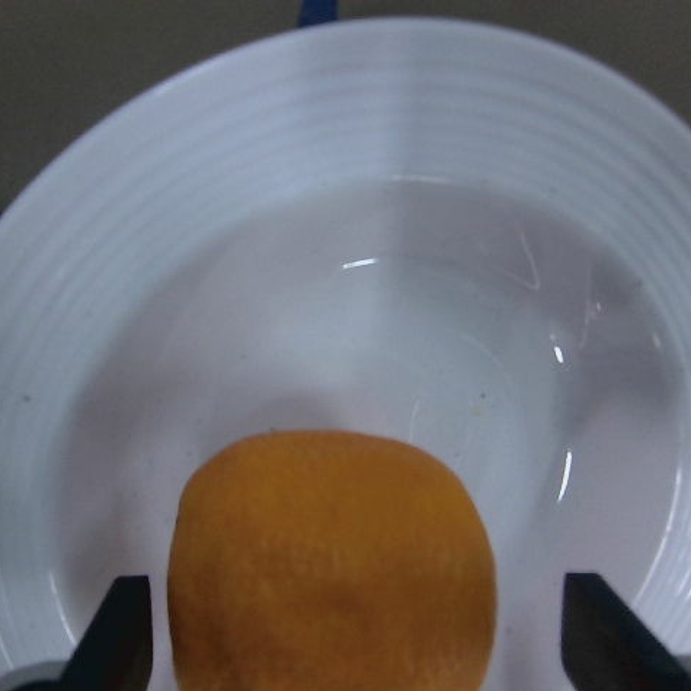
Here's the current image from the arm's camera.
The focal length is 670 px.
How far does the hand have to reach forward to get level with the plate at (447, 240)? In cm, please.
About 0.9 cm.
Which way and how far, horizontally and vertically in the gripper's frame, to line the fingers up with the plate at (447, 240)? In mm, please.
Right: 23 mm, up: 83 mm.
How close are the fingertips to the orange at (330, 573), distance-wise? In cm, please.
About 3.1 cm.
